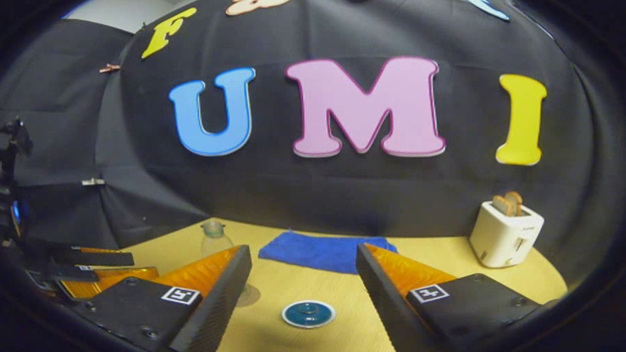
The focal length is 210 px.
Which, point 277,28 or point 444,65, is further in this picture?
point 277,28

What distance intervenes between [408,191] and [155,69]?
3.360ft

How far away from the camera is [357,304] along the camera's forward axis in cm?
32.3

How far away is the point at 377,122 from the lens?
0.444 m

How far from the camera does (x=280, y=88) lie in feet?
1.540

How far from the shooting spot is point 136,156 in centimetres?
62.7

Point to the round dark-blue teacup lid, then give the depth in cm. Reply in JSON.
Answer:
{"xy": [308, 313], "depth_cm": 28.4}

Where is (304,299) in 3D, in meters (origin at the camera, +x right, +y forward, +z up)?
(-0.014, 0.349, -0.284)

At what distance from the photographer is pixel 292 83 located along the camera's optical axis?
45.8cm

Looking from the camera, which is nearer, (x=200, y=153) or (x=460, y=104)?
(x=460, y=104)

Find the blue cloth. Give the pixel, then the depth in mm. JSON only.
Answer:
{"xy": [321, 251], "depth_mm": 532}

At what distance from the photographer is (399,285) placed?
8.4 centimetres

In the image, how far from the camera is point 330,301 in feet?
1.123

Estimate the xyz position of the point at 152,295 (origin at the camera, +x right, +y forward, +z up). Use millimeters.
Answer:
(-69, 51, -59)

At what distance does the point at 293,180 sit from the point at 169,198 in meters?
0.583

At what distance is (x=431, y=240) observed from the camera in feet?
1.749

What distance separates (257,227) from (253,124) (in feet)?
1.311

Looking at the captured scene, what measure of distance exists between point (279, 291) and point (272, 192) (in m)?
0.320

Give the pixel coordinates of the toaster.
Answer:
(505, 233)

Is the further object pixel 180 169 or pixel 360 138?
pixel 180 169
